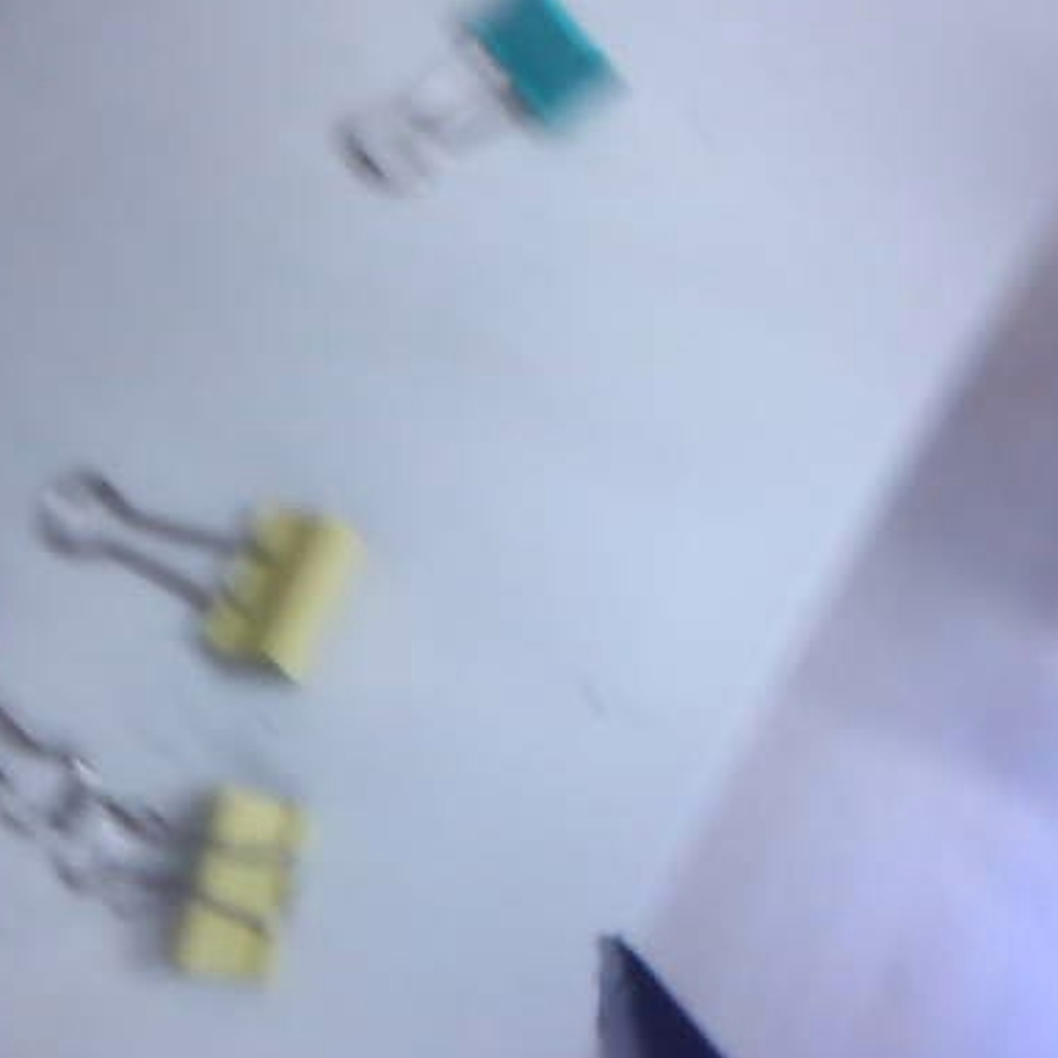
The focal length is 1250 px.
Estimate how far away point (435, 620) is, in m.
0.206
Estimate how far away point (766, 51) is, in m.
0.243
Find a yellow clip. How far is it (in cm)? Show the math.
Position in the image: (230, 929)
Endpoints: (219, 975), (264, 793)
Size in pixels = sqrt((264 - 219)^2 + (975 - 793)^2) = 187 px
Real size ≈ 2.7 cm
Depth = focal length * real size / size in pixels = 1250 * 2.7 / 187 = 18.0 cm
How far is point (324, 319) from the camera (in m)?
0.221
